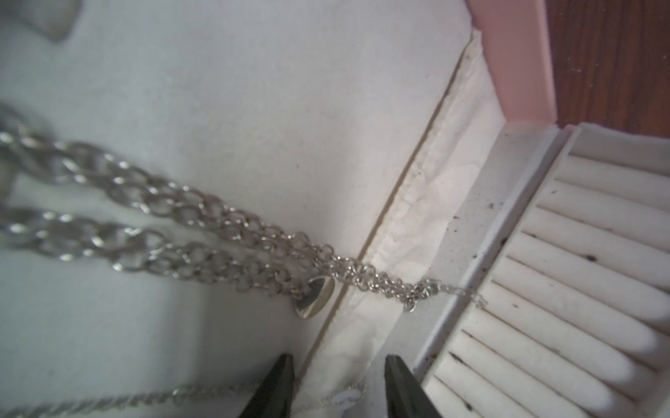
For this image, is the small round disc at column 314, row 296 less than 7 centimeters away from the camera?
No
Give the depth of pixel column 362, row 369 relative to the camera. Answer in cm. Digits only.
13
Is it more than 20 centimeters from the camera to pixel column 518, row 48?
No
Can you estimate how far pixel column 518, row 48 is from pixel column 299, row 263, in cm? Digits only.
12
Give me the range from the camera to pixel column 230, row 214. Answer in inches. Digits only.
3
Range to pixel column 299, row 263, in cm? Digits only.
9
